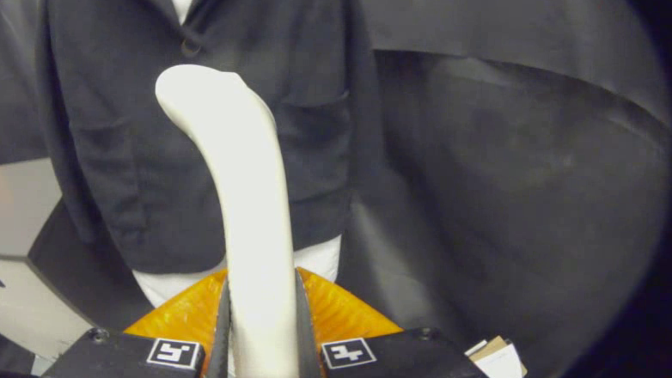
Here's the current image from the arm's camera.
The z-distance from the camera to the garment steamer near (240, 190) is 10.8 centimeters.
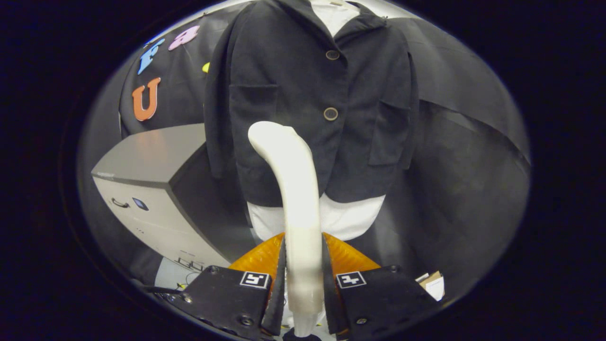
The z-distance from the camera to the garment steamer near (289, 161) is 11.8 centimeters.
